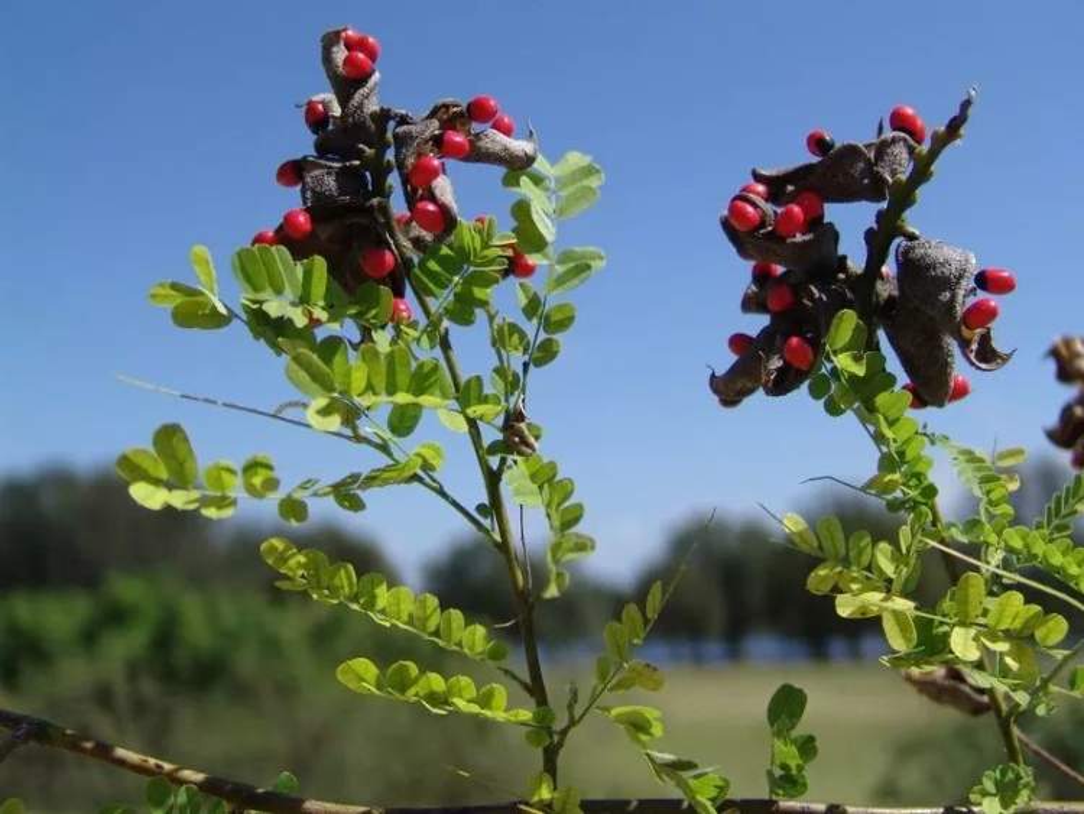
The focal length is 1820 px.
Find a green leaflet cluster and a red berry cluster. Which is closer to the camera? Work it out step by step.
Green leaflet cluster: pixel (246, 479), depth: about 29.6 cm
Red berry cluster: pixel (837, 285), depth: about 34.0 cm
Comparison: 29.6 < 34.0
Closer: green leaflet cluster
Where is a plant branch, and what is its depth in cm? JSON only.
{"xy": [503, 544], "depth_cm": 31.9}
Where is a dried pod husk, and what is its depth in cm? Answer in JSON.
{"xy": [935, 317], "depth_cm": 33.0}
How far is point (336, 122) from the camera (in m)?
0.34
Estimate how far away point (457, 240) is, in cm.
32.4
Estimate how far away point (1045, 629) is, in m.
0.32
